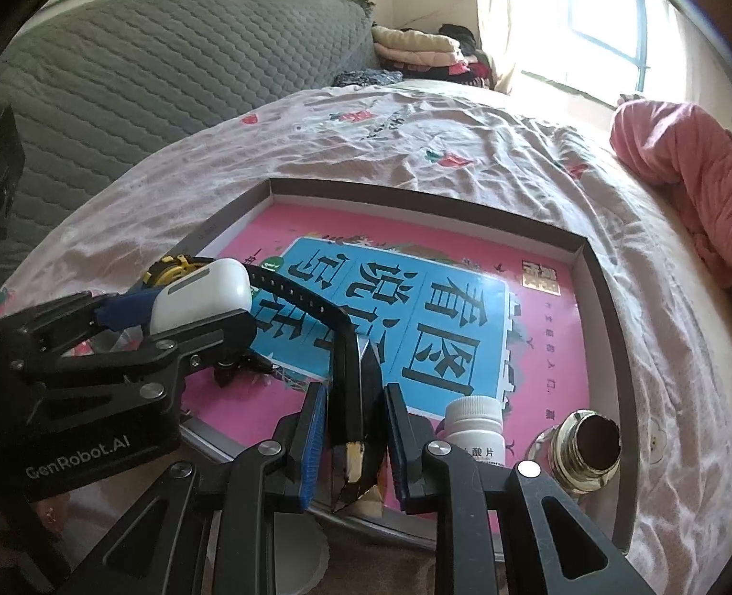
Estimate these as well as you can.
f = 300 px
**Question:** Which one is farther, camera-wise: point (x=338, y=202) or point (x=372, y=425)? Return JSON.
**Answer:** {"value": "point (x=338, y=202)"}

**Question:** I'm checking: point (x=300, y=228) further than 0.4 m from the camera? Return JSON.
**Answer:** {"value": false}

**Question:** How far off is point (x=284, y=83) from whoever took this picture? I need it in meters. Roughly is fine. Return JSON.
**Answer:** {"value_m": 0.82}

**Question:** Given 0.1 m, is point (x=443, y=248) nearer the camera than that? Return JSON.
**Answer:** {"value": false}

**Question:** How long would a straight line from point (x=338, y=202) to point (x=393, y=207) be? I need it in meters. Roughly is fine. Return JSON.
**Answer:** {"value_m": 0.05}

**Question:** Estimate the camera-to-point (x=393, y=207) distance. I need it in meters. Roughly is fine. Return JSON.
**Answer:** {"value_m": 0.25}

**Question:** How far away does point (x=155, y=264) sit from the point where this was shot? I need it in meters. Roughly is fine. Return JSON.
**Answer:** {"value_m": 0.15}

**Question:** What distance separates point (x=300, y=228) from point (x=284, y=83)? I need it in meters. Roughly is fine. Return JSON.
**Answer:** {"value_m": 0.94}

